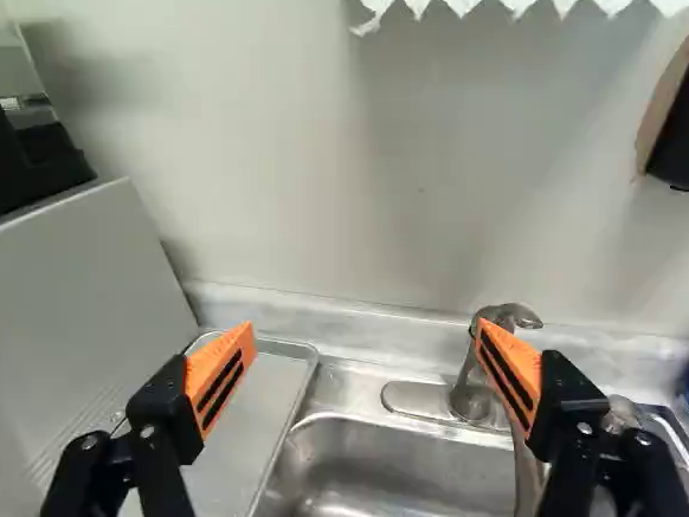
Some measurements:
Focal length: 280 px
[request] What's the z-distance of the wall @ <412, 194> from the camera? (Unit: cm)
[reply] 35.4
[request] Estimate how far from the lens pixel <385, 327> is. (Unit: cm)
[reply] 45.3
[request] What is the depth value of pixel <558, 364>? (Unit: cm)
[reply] 11.5
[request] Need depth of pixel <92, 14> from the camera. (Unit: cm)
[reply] 33.5
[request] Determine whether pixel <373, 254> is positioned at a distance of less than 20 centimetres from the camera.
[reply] No.
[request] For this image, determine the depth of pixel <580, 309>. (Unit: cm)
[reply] 37.4
